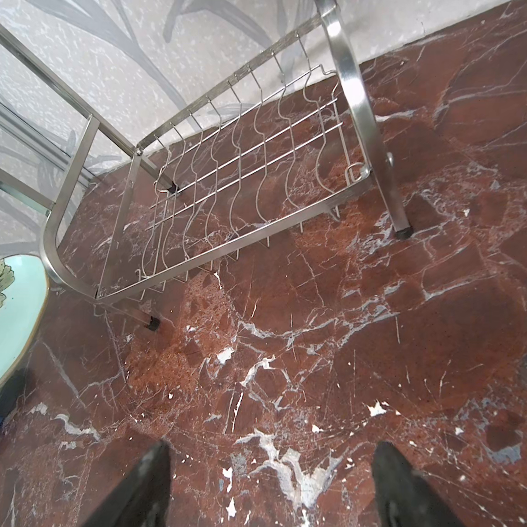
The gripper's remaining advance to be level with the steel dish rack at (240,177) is 39cm.
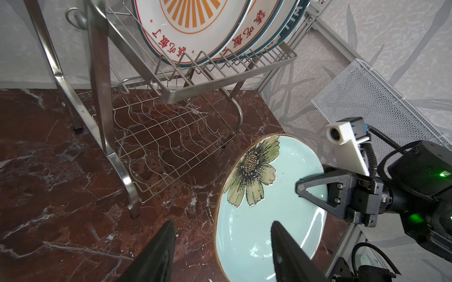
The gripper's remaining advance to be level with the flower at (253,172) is 11cm.
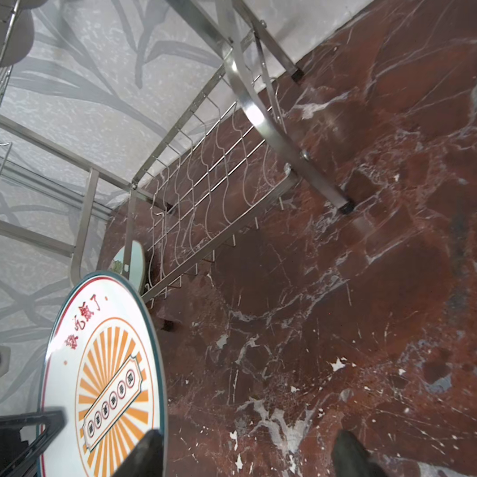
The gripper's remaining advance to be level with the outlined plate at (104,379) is 12cm.
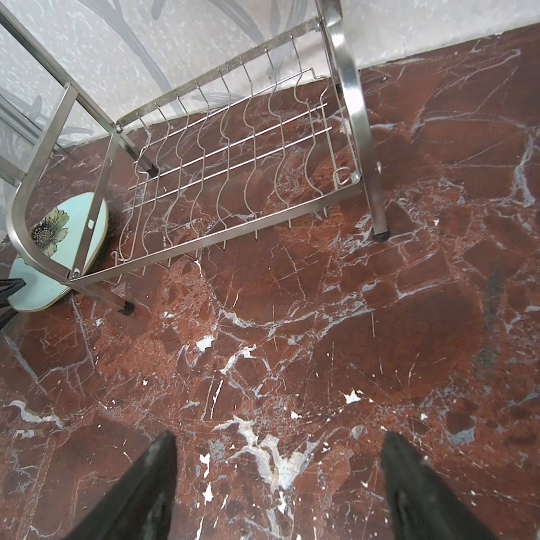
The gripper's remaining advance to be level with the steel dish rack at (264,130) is 41cm.
